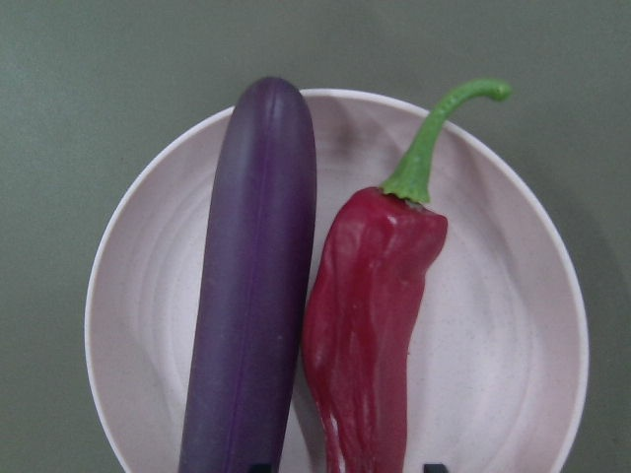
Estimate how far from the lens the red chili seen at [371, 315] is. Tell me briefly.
About 16.4 centimetres.
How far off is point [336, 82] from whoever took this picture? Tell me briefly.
That's 21.1 centimetres.
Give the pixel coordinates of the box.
I can't spot any box.
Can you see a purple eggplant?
Yes.
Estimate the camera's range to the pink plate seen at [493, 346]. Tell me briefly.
The camera is 19.6 centimetres from the pink plate seen at [493, 346].
